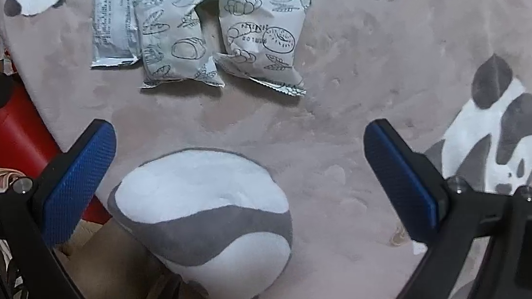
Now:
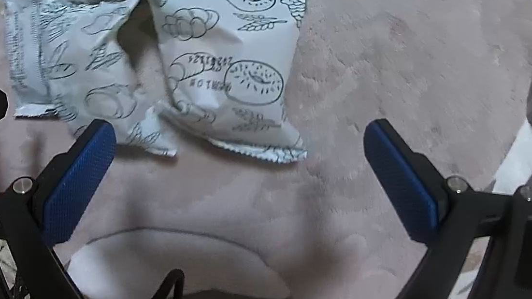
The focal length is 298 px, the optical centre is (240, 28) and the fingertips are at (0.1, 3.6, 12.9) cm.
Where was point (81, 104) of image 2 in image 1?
[168, 50]
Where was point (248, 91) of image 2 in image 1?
[275, 44]
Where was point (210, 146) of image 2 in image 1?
[247, 81]
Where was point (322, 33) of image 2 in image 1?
[319, 19]
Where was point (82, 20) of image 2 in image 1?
out of view
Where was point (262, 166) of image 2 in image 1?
[277, 100]
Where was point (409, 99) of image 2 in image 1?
[374, 67]
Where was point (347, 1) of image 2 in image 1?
[336, 1]
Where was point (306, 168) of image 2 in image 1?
[304, 106]
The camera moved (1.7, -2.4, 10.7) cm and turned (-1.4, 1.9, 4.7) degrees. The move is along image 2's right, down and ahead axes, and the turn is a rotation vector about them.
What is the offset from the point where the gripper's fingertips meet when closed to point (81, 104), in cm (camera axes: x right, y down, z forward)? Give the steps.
In image 1: (168, 50)
Lens distortion: too large to triangulate
Estimated depth ≈ 15.3 cm
Right of the camera ≈ -9.3 cm
Down from the camera ≈ 4.4 cm
Offset = (right, down, depth) − fingertips = (-9.3, 4.4, 15.3) − (0.1, 3.6, 12.9) = (-9.4, 0.8, 2.4) cm
Would the fingertips close on that exact spot? no
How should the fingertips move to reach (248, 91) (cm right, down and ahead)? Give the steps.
In image 1: (275, 44)
Lens distortion: small
With the camera's turn undone = (275, 44) rotated by (1.4, -1.9, -4.7) degrees = (266, 34)
Shift in y = 34 − 91 = -57 px
Pixels from centre = 34 − 28 = 6 px
Depth = (focal length × move down − pixels from centre × move ahead) / shift = (298 × (-2.4) − 6 × 10.7) / (-57) = (-715.2 − 64.2) / (-57) = -779.4 / (-57) = 13.7 cm
Right of the camera = (x − centre x) × depth / focal length = (248 − 240) × 13.7 / 298 = 0.4 cm
Down from the camera = (y − centre y) × depth / focal length = (91 − 28) × 13.7 / 298 = 2.9 cm
Offset = (right, down, depth) − fingertips = (0.4, 2.9, 13.7) − (0.1, 3.6, 12.9) = (0.3, -0.7, 0.8) cm
Would the fingertips close on that exact spot? maybe
